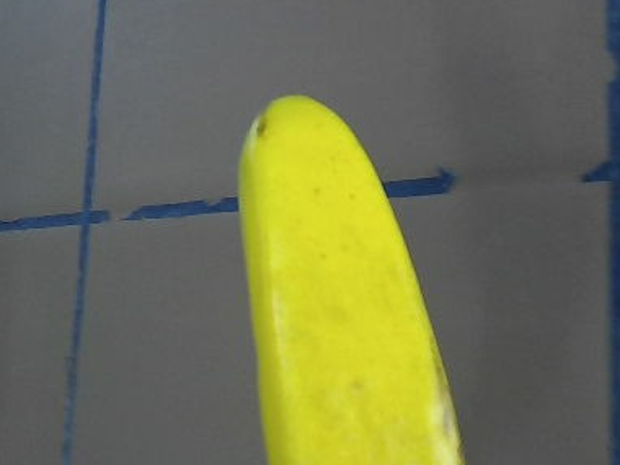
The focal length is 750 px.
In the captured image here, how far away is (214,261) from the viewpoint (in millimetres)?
509

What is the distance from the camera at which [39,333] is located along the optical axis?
60.1 cm

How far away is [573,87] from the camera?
1.277ft

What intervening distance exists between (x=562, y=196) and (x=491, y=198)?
1.46 inches

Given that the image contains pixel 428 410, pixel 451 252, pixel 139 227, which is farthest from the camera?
pixel 139 227

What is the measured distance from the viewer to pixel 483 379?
1.280ft

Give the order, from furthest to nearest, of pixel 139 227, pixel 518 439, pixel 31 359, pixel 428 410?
pixel 31 359 > pixel 139 227 > pixel 518 439 > pixel 428 410

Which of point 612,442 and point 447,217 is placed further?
point 447,217

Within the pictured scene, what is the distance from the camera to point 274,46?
0.509 meters

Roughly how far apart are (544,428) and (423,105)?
19.0cm

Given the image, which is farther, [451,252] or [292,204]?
[451,252]

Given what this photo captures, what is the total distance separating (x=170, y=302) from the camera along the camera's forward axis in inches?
20.71

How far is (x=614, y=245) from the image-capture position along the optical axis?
0.365 m

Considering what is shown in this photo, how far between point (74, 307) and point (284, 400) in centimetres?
49.4

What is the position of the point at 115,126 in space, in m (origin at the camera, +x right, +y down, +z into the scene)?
(-0.151, -0.082, 0.589)

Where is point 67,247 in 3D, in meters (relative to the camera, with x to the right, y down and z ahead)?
(-0.192, 0.012, 0.600)

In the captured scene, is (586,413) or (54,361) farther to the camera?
(54,361)

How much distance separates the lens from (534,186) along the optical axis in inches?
15.44

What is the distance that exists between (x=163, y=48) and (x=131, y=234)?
0.464ft

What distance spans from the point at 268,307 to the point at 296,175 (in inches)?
1.15

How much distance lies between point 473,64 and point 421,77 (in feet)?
0.105

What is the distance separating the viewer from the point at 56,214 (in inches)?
24.19

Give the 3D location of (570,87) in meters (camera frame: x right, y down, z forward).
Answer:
(0.134, -0.074, 0.391)
